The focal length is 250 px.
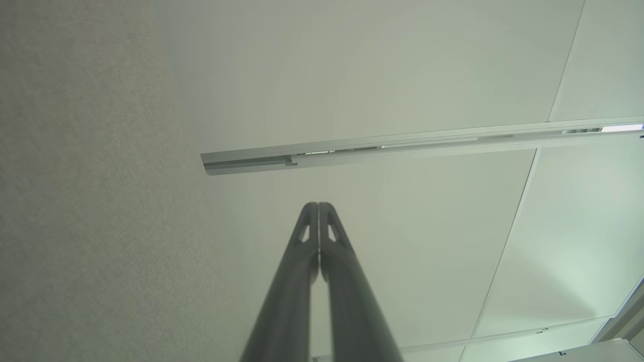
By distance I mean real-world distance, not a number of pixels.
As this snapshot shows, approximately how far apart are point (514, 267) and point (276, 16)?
1222 millimetres

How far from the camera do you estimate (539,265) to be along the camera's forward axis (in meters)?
1.001

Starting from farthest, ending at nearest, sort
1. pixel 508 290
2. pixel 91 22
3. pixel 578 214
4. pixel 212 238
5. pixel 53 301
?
pixel 508 290
pixel 578 214
pixel 212 238
pixel 91 22
pixel 53 301

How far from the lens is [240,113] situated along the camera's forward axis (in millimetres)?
635

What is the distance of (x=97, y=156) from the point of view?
0.182 metres

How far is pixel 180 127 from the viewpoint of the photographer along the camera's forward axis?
1.071 ft

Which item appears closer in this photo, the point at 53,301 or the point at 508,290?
the point at 53,301

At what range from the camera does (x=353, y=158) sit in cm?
72.9

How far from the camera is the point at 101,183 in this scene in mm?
182

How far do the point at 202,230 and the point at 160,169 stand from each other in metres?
0.117

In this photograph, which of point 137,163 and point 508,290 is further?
point 508,290

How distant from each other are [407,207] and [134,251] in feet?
2.493

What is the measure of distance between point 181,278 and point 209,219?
0.389ft

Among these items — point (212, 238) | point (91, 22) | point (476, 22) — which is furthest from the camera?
point (476, 22)

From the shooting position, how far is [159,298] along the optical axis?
23.2cm

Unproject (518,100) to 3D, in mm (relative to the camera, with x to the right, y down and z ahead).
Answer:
(558, -258, 678)

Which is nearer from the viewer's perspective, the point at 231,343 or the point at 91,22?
the point at 91,22

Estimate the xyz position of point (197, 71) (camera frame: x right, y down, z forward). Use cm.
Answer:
(-29.3, -28.6, 57.7)

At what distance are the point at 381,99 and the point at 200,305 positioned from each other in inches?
23.70

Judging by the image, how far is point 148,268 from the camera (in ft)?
0.733

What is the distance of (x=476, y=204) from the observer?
83.9 cm

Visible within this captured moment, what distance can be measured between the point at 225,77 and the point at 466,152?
70.4 cm

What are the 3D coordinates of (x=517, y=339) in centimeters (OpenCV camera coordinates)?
(102.0, 76.8, 122.6)
